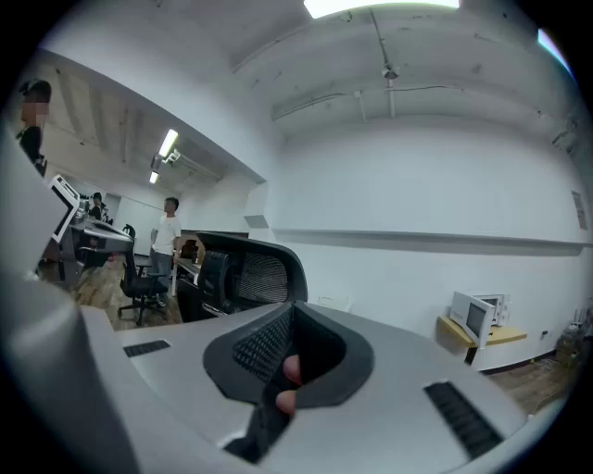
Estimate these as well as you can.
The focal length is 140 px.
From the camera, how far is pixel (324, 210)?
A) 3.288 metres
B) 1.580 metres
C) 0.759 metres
B) 1.580 metres
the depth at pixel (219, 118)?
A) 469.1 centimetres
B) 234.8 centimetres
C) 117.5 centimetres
C) 117.5 centimetres
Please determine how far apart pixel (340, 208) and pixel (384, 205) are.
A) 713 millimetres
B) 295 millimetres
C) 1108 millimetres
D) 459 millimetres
D) 459 millimetres
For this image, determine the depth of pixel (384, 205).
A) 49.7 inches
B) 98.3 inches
A) 49.7 inches
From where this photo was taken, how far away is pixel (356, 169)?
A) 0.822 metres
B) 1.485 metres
B) 1.485 metres
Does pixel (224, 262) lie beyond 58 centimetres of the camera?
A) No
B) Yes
A) No
